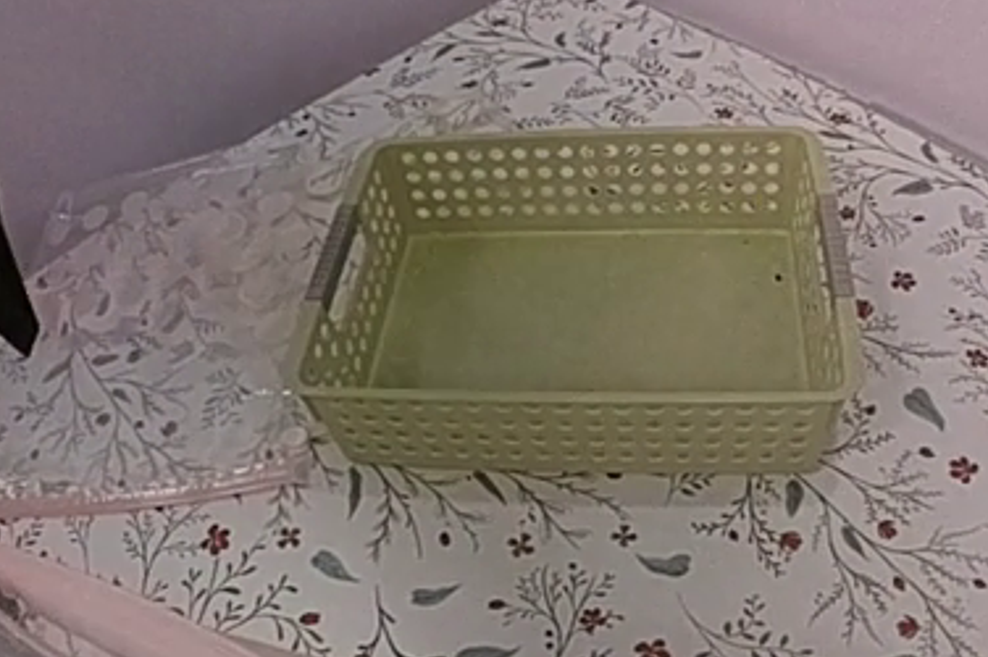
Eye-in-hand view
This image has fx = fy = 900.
Prompt: Estimate the light green lattice basket's real width, not how big it looks in the image. (in cm)
Response: 29.4

